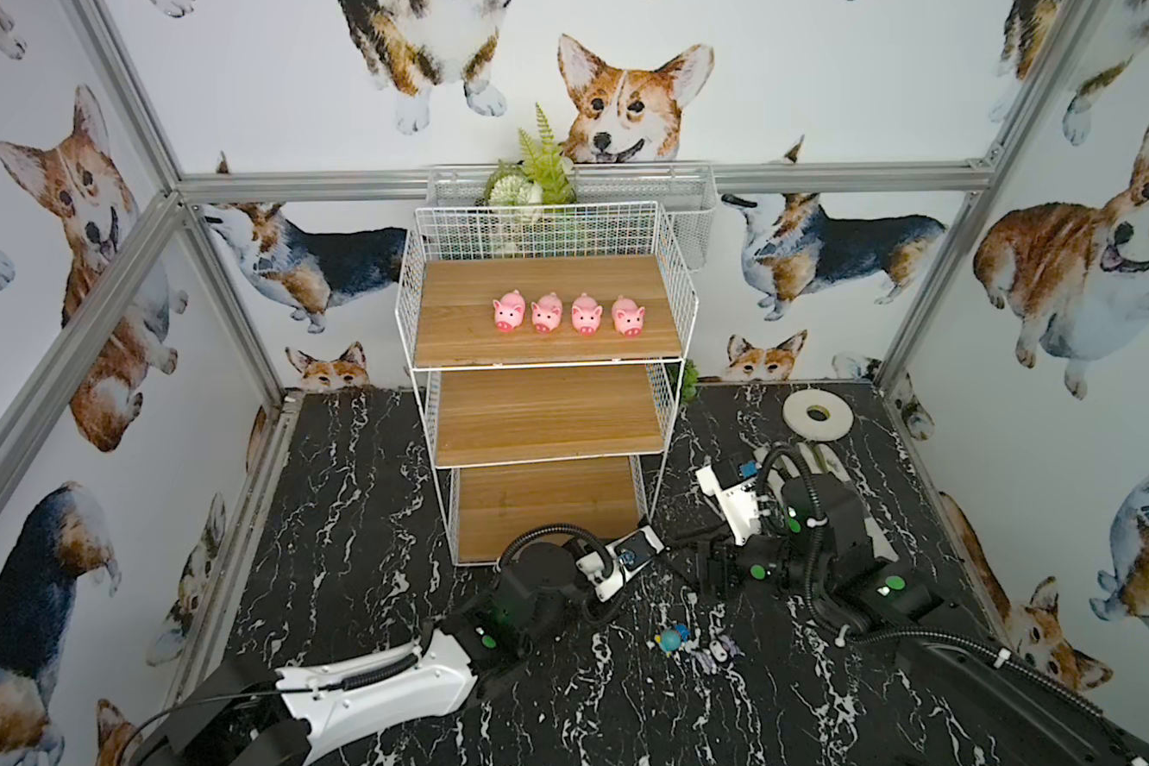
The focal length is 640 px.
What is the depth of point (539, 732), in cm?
83.9
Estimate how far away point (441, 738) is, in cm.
83.7
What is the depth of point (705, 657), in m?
0.878
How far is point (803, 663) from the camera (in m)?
0.898
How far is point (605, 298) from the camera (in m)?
0.722
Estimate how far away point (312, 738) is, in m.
0.451
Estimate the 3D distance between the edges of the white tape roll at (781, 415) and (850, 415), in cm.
12.8
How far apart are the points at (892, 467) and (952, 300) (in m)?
0.298
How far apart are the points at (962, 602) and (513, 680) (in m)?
0.720
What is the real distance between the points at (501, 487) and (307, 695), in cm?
62.6
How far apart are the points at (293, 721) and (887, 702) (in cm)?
76.7
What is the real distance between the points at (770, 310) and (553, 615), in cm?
77.3
